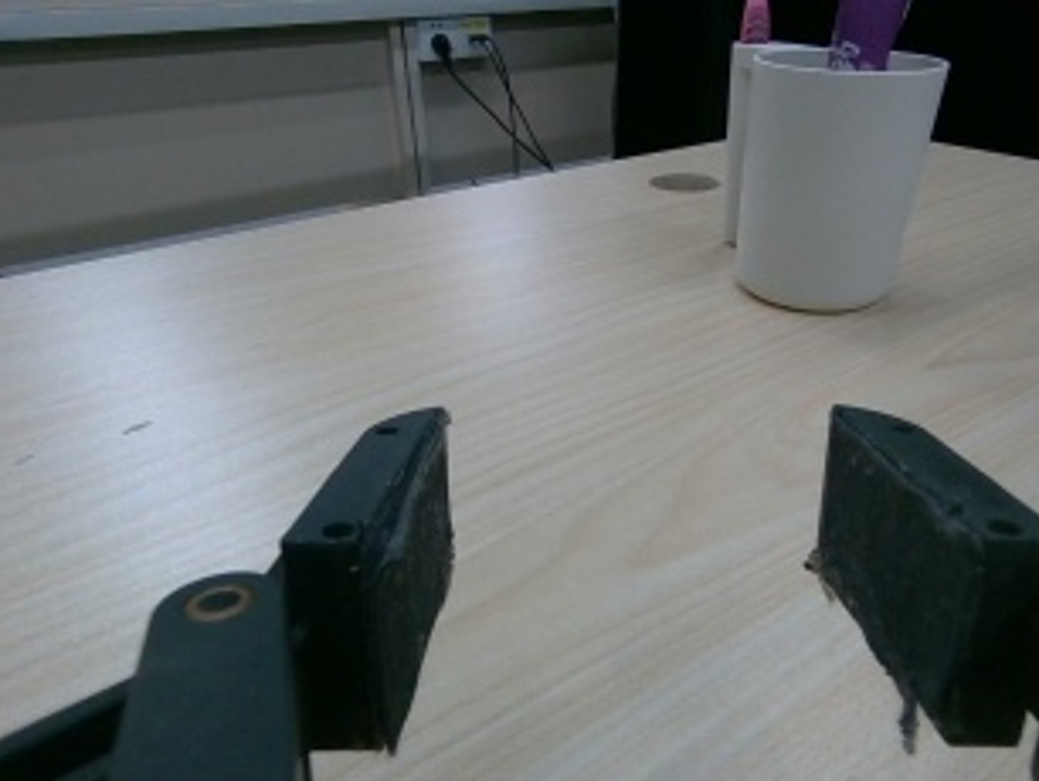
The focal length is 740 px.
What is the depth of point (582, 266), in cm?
36.7
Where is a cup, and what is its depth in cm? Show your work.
Pixel: (836, 123)
Edges: (815, 311), (849, 72)
Span in the image = √((849 - 815)² + (311 - 72)²) = 241 px
True span ≈ 9.3 cm
Depth = focal length · true span / span in the image = 740 · 9.3 / 241 = 28.6 cm
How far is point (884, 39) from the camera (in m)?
0.286
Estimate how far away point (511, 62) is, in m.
1.631
